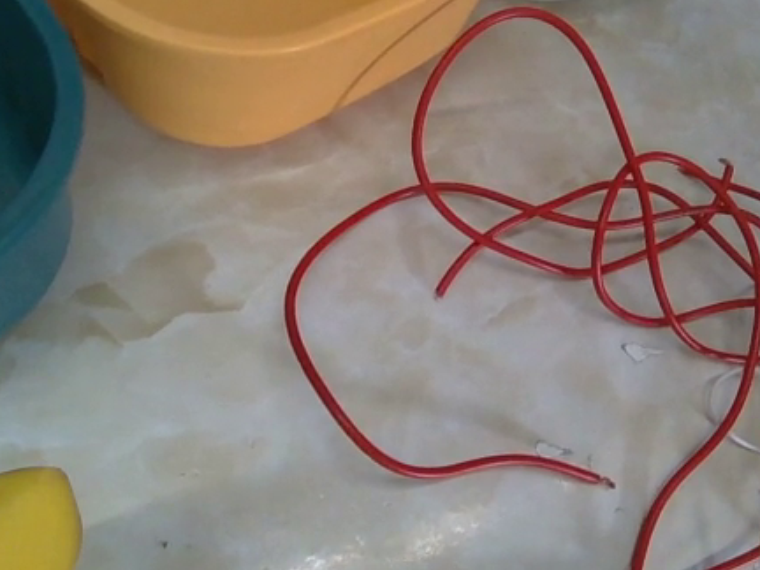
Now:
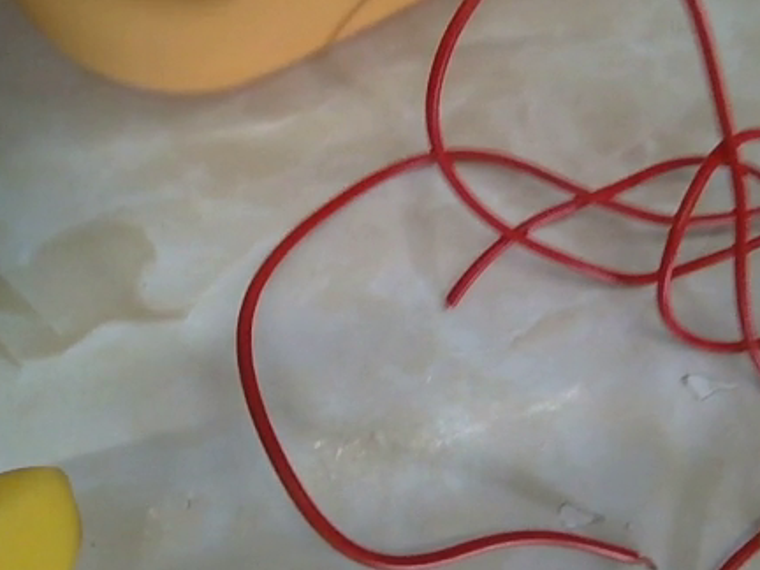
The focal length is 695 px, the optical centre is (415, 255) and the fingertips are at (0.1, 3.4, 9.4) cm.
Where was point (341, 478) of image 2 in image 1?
[368, 420]
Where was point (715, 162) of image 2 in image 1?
[622, 179]
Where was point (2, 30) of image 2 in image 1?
[92, 109]
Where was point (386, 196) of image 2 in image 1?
[384, 218]
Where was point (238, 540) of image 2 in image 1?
[290, 469]
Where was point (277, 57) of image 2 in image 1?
[298, 119]
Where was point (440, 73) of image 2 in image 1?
[420, 127]
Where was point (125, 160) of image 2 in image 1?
[190, 198]
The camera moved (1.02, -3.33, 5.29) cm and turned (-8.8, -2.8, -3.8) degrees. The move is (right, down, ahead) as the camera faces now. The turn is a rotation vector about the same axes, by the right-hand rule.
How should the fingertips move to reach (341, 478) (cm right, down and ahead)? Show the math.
Same point in image 1: (368, 420)
Lens distortion: small
Without the rotation = (368, 420) rotated by (8.8, 2.8, 3.8) degrees = (396, 308)
Disparity in y = 308 - 478 = -170 px
Pixels from centre = 308 - 255 = 53 px
Depth = (focal length * move down - pixels from centre * move ahead) / disparity = (695 * (-3.33) - 53 * 5.29) / (-170) = (-2314.35 - 280.37) / (-170) = -2594.72 / (-170) = 15.3 cm
Right of the camera = (x - centre x) * depth / focal length = (341 - 415) * 15.3 / 695 = -1.6 cm
Down from the camera = (y - centre y) * depth / focal length = (478 - 255) * 15.3 / 695 = 4.9 cm
Offset = (right, down, depth) - fingertips = (-1.6, 4.9, 15.3) - (0.1, 3.4, 9.4) = (-1.7, 1.5, 5.9) cm
If I closed now, would that point be between the fingertips? no
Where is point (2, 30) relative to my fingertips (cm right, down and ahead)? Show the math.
Same point in image 1: (92, 109)
Lens distortion: small
Without the rotation = (92, 109) rotated by (8.8, 2.8, 3.8) degrees = (132, -24)
Disparity in x = 132 - 2 = 130 px
Pixels from centre = 132 - 415 = -283 px
Depth = (focal length * move right - pixels from centre * move ahead) / disparity = (695 * 1.02 - (-283) * 5.29) / 130 = (708.9 - (-1497.07)) / 130 = 2205.97 / 130 = 17.0 cm
Right of the camera ~ -10.3 cm
Down from the camera ~ -5.6 cm
Offset = (right, down, depth) - fingertips = (-10.3, -5.6, 17.0) - (0.1, 3.4, 9.4) = (-10.4, -9.0, 7.6) cm
If I closed now, would that point be between the fingertips? no
